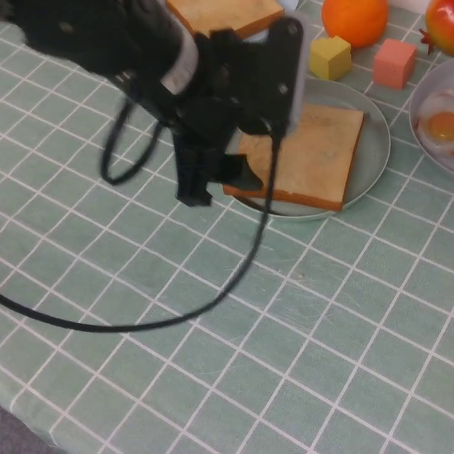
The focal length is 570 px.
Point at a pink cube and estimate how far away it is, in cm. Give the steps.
Location: (395, 62)
Opposite edges: (387, 86), (400, 41)
Span in the image = √((400 - 387)² + (86 - 41)²) = 47 px
Real span ≈ 5.0 cm
Distance from the camera = focal length × real span / span in the image = 570 × 5.0 / 47 = 60.6 cm
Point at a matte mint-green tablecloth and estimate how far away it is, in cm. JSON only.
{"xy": [379, 315], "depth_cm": 50.3}
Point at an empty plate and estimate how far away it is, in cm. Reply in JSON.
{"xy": [374, 152], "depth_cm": 59.4}
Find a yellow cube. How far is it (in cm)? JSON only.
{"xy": [330, 57], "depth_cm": 62.8}
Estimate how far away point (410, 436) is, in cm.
44.7
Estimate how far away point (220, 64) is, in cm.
41.5
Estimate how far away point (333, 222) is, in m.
0.559
